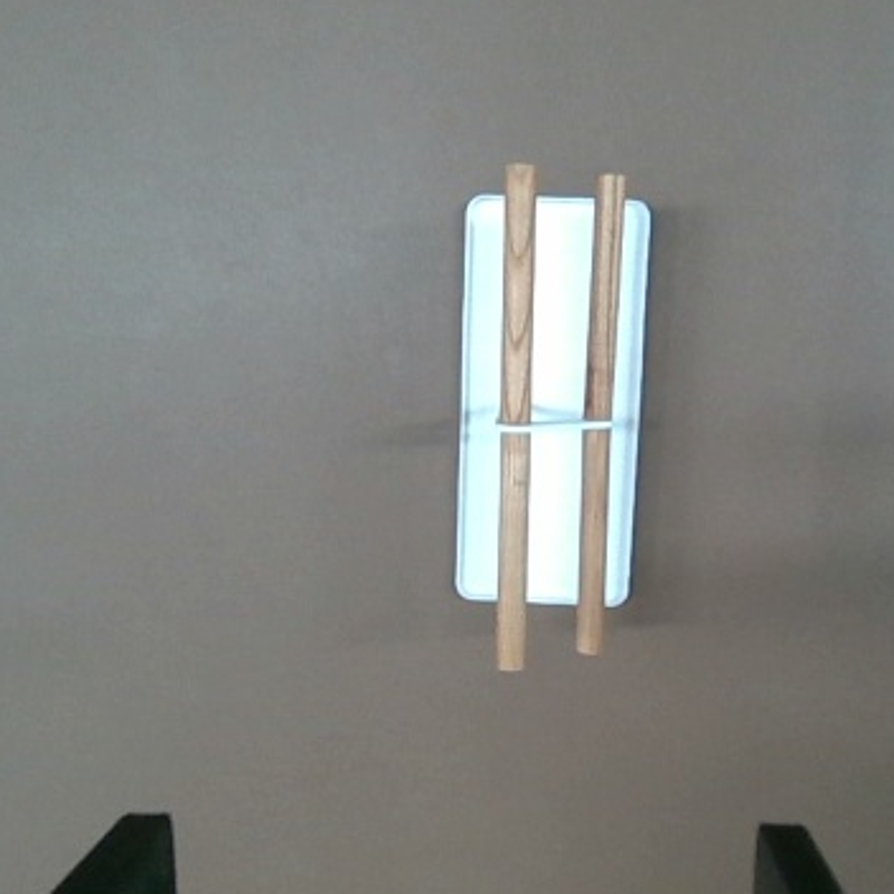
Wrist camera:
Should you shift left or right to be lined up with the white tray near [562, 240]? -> Right
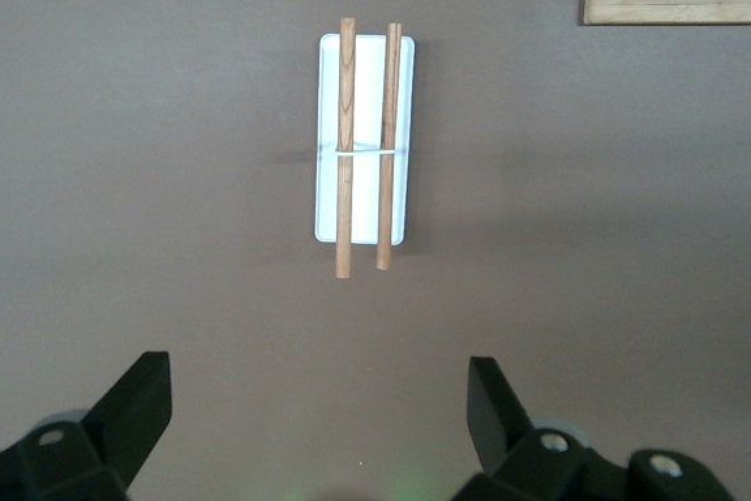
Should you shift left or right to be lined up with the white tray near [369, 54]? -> Right
